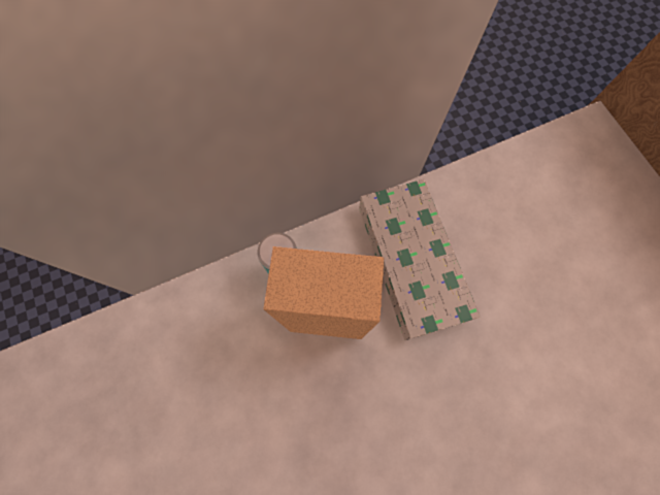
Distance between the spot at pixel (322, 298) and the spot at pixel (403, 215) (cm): 29.0 cm
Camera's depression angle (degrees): 73°
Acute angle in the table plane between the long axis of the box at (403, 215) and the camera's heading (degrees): 15°
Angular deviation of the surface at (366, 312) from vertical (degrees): 90°
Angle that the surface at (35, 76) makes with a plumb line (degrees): 0°
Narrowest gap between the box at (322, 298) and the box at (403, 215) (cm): 4.0 cm
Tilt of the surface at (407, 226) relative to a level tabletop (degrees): 0°
